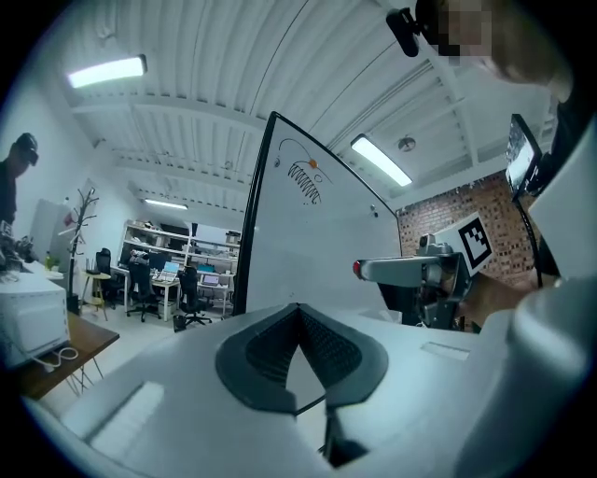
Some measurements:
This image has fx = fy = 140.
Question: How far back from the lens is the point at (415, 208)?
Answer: Approximately 220 cm.

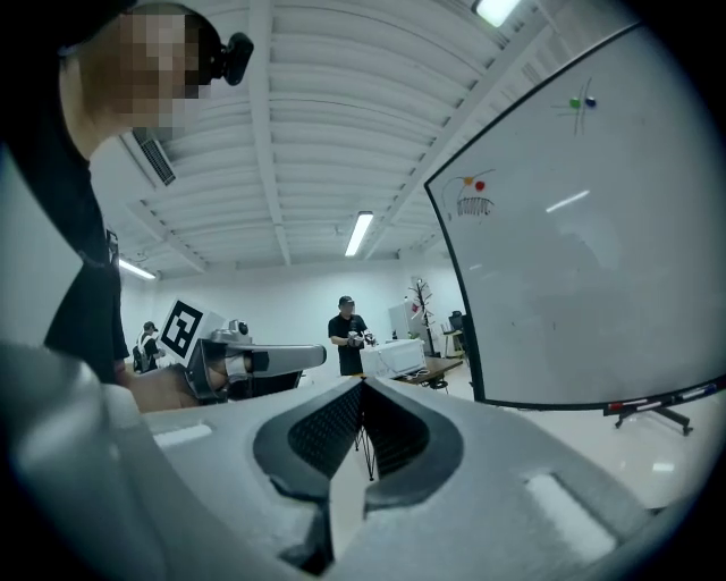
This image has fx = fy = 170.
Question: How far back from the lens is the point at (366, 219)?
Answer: Approximately 224 cm.

